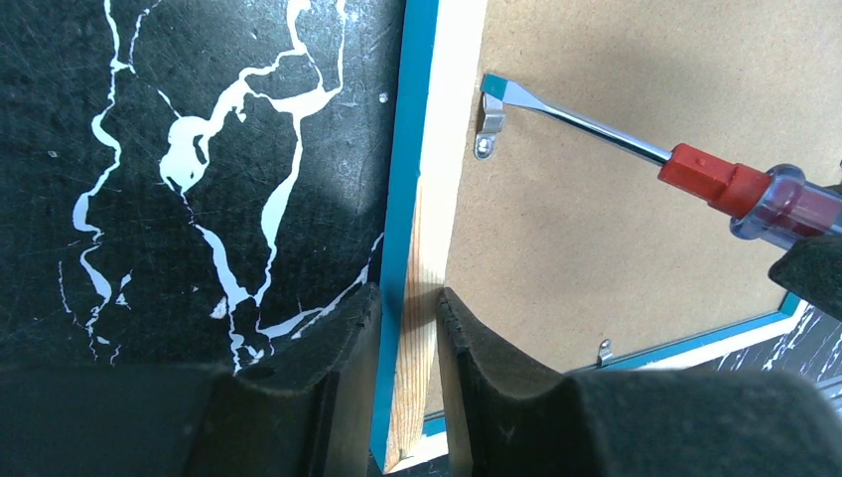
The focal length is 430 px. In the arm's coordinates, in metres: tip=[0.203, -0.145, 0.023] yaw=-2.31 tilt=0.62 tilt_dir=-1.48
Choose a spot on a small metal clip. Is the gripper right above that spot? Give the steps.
Small metal clip: pixel (487, 121)
Going straight down, the gripper lands at: (406, 293)
Error right in the picture ≈ 0.028 m
Error up in the picture ≈ 0.057 m
Picture right, in the arm's axes = (cos(yaw), sin(yaw)) = (cos(-2.31), sin(-2.31)) = (-0.674, -0.739)
Picture up, in the arm's axes = (-sin(yaw), cos(yaw)) = (0.739, -0.674)
Move = error right × picture right + error up × picture up = 0.028 × (-0.674, -0.739) + 0.057 × (0.739, -0.674) = (0.023, -0.059) m
New position = tip + move = (0.203, -0.145) + (0.023, -0.059) = (0.226, -0.204) m
Distance to move = √(0.023² + (-0.059)²) = 0.063 m
Lined up (within 0.02 m)? 0.063 ≥ 0.02, so no
